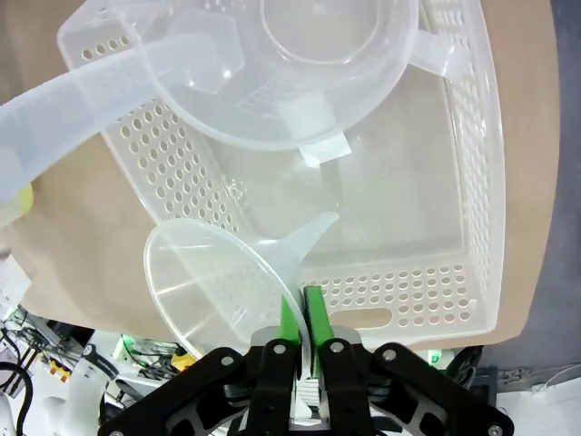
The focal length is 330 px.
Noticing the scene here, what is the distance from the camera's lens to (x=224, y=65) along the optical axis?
0.696 ft

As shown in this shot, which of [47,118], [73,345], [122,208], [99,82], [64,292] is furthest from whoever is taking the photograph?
[73,345]

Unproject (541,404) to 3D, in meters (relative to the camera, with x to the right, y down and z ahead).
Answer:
(1.601, 1.167, 1.427)

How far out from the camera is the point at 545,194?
0.20 metres

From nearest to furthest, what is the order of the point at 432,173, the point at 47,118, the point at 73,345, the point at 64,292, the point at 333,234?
the point at 47,118 → the point at 432,173 → the point at 333,234 → the point at 64,292 → the point at 73,345

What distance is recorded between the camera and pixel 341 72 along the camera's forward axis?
0.648 feet

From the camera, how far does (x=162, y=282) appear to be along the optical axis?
0.566 feet

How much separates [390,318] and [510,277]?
13.2cm

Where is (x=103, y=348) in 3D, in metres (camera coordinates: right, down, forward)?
(-0.548, 0.362, 0.790)

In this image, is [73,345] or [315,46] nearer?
[315,46]

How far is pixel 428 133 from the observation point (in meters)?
0.21

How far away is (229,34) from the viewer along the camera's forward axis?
0.648 ft

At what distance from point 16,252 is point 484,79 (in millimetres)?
772

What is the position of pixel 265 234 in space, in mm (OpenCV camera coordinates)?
(-25, 11, 300)

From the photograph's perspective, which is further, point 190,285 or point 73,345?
point 73,345

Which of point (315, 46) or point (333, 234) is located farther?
point (333, 234)

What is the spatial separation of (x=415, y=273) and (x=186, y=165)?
0.21 meters

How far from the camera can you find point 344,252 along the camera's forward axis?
11.41 inches

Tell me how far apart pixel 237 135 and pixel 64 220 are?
1.303ft

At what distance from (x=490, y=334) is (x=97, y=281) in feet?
1.81

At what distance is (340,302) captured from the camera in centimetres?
27.2

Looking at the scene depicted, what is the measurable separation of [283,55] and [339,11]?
1.92 inches

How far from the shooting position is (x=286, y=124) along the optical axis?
11.8 centimetres
